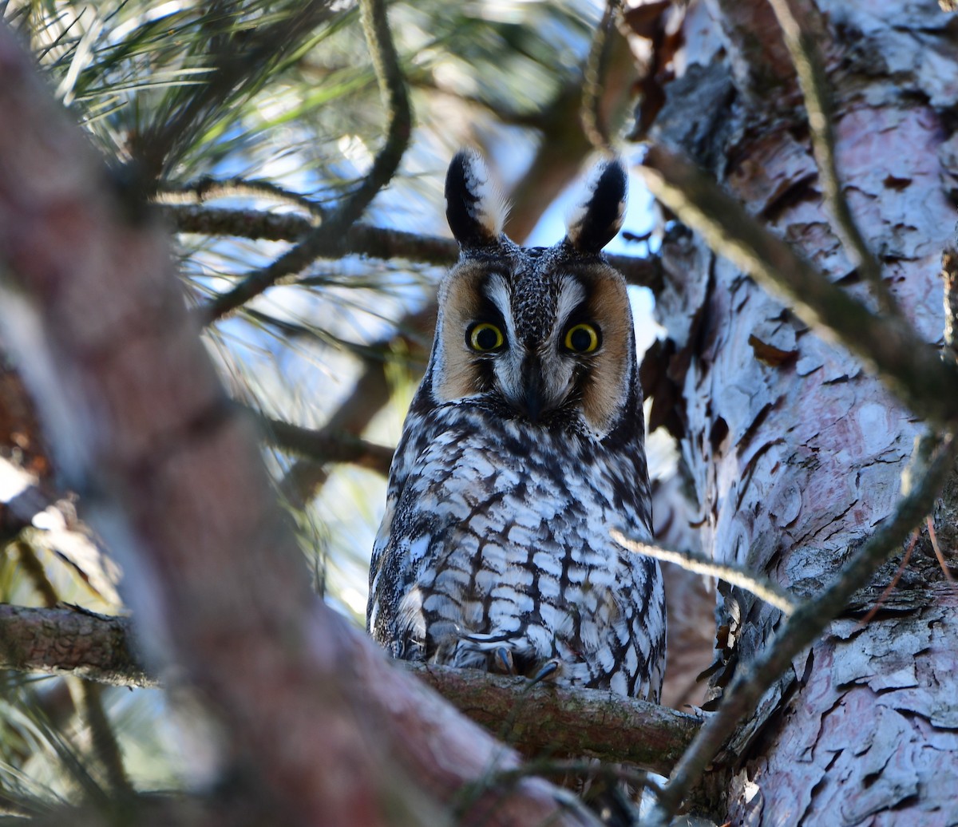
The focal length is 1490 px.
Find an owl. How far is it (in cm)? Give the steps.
Position in the image: (524, 461)
Edges: (478, 154), (520, 672)
Size in the image = sqrt((520 - 478)^2 + (672 - 154)^2) = 520 px
Physical size: about 34.5 cm
Distance = focal length * physical size / size in the image = 1490 * 34.5 / 520 = 98.9 cm
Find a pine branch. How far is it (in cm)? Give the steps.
Position in the image: (354, 239)
Edges: (159, 208), (661, 277)
Size in the image = sqrt((661 - 159)^2 + (277 - 208)^2) = 507 px
Physical size: about 34.8 cm
Distance = focal length * physical size / size in the image = 1490 * 34.8 / 507 = 102.3 cm
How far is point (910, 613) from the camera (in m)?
0.766
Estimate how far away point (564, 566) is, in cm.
92.9
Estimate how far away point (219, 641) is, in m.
0.527
